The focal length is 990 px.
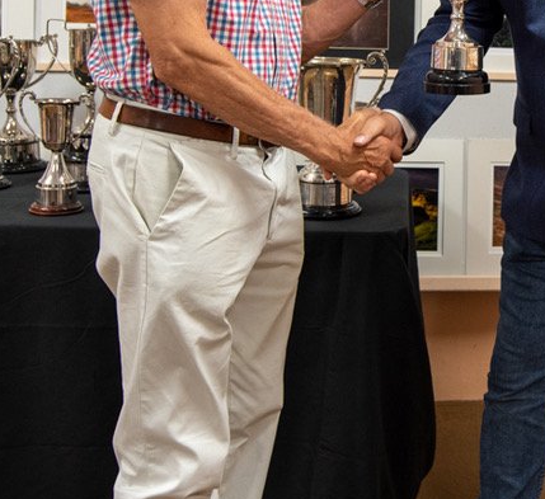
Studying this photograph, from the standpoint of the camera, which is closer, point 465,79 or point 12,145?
point 465,79

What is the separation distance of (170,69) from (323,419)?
109 centimetres

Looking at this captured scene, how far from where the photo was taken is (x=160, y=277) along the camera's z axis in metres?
1.65

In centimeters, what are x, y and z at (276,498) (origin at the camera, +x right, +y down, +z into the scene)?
(1, 62, 252)

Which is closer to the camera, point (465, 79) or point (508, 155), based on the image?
point (465, 79)

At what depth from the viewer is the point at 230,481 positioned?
79.3 inches

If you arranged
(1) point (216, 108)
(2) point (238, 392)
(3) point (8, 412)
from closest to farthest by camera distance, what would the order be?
(1) point (216, 108) → (2) point (238, 392) → (3) point (8, 412)

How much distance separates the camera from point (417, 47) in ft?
7.49

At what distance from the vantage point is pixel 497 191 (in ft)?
11.7

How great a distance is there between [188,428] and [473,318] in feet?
7.09

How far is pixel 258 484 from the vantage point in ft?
6.64

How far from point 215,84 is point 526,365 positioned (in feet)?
3.54

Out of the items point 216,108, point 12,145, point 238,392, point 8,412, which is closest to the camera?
point 216,108

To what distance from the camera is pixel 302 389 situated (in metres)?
2.42

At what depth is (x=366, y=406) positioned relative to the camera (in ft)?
7.61

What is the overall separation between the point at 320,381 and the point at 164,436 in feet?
2.49

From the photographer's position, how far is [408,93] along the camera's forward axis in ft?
7.14

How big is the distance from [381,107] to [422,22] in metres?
1.46

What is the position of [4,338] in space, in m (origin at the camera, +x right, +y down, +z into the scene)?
(-0.61, 0.20, 2.35)

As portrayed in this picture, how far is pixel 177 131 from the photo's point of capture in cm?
166

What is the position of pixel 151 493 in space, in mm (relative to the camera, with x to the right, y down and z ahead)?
(-199, 404, 1704)

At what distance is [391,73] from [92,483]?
5.88ft

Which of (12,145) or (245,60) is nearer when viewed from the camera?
(245,60)
